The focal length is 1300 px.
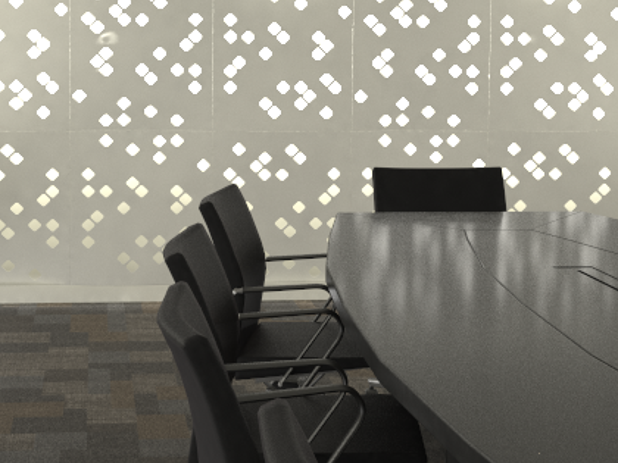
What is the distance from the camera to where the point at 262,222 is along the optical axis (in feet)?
18.3

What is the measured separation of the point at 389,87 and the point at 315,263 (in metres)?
0.82

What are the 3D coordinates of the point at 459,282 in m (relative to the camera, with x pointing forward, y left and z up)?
(2.77, -0.31, -0.10)

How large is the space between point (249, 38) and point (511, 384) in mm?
3784

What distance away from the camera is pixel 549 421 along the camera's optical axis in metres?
1.81

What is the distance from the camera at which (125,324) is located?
5.25 metres

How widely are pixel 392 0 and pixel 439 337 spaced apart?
3.43 m

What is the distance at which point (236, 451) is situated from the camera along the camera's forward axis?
1.83 meters

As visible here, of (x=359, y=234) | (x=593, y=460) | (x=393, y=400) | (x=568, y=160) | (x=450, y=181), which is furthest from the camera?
(x=568, y=160)

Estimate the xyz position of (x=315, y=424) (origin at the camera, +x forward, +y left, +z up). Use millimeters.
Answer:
(2675, -11, -386)

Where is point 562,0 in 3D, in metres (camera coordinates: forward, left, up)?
(5.65, -1.09, 1.00)

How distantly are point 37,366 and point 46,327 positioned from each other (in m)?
0.62

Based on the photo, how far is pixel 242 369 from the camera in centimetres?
246

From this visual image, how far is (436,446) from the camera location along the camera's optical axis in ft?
12.5

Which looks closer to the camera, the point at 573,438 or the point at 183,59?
the point at 573,438

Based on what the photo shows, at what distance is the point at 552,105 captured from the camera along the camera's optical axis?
18.6 ft

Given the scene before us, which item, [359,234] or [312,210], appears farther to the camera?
[312,210]

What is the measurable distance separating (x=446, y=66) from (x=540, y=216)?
1.94m

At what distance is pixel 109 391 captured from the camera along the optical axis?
168 inches

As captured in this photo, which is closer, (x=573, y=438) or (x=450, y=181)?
(x=573, y=438)

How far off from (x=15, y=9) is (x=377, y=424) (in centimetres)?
320

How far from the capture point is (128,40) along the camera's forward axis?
5355mm

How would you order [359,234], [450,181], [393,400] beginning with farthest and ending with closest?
[450,181] > [359,234] > [393,400]
